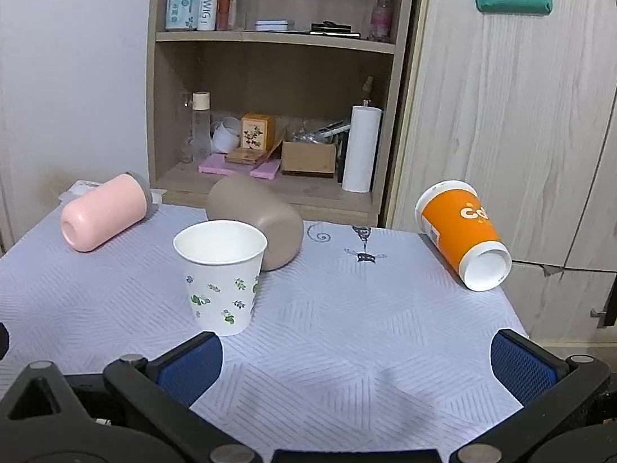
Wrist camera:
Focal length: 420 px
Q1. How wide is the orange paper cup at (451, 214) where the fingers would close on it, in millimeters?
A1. 67mm

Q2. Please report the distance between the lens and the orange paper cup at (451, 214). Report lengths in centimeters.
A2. 47cm

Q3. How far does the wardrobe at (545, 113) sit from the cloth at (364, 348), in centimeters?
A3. 54cm

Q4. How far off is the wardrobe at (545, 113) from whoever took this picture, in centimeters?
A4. 65cm

